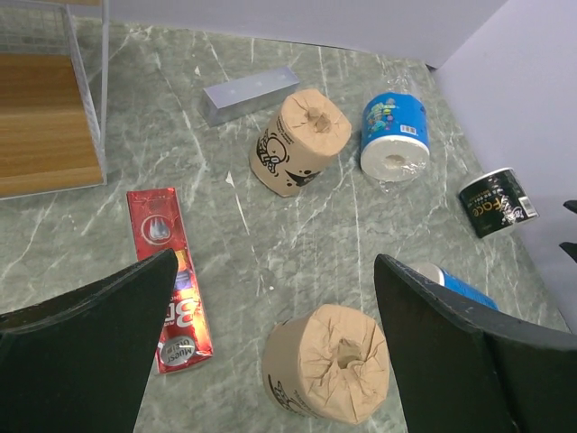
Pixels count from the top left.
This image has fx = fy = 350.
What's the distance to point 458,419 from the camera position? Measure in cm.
About 7.8 cm.
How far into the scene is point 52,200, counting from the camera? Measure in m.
About 0.390 m.
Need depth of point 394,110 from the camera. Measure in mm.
About 563 mm.
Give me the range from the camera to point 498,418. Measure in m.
About 0.065 m.
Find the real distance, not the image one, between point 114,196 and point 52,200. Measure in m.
About 0.063 m.
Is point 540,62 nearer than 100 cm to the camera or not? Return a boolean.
True
